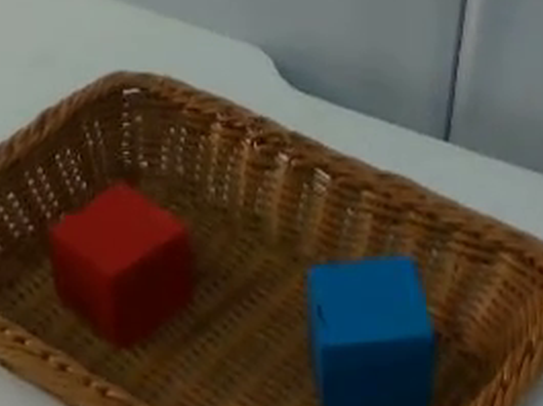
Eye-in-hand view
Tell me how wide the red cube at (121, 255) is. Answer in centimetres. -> Edge to edge, the red cube at (121, 255) spans 7.2 cm.
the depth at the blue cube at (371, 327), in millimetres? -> In this image, the depth of the blue cube at (371, 327) is roughly 544 mm.
